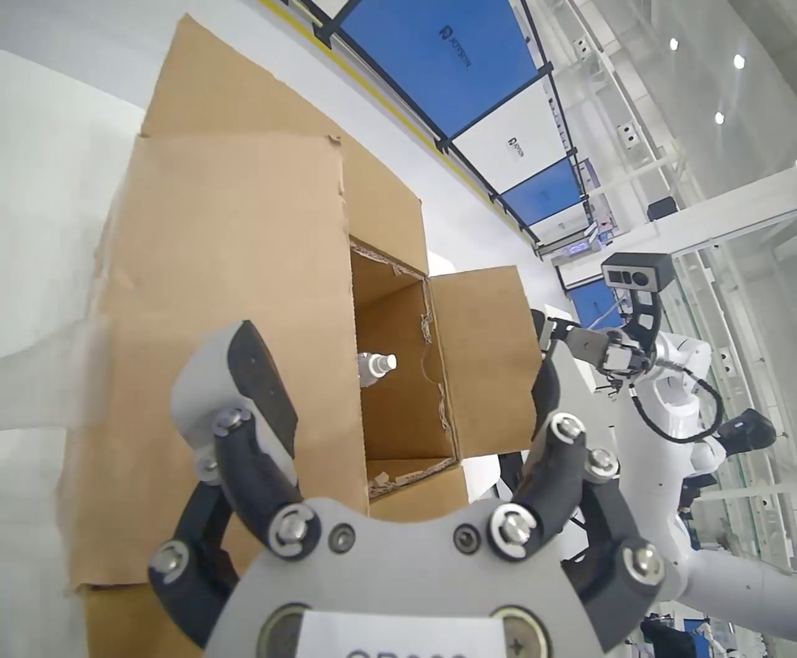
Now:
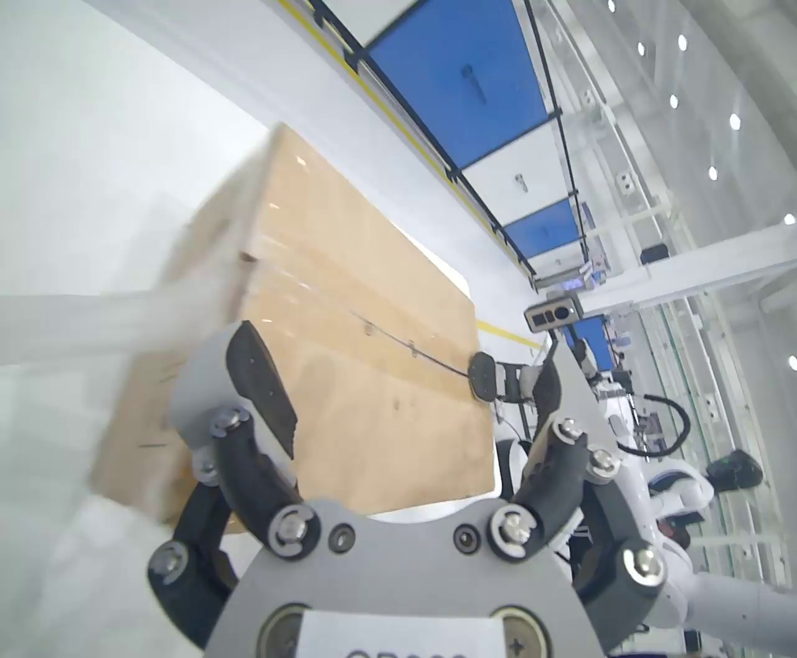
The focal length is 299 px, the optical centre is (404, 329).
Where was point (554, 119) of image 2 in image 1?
[545, 76]
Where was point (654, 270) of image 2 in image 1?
[661, 226]
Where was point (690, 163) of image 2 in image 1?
[694, 108]
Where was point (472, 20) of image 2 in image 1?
out of view
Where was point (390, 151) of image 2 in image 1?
[373, 129]
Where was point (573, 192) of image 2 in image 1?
[571, 151]
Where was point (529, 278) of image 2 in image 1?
[532, 245]
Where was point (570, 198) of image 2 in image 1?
[569, 157]
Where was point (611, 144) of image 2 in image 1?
[611, 94]
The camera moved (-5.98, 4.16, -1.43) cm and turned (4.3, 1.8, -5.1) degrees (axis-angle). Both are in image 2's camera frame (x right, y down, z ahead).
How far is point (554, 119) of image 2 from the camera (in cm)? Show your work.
Same point in image 1: (545, 76)
Lens distortion: too large to triangulate
Depth by eye ≈ 249.5 cm
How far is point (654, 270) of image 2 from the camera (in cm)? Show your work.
Same point in image 1: (661, 226)
Lens distortion: too large to triangulate
Depth by eye ≈ 462.3 cm
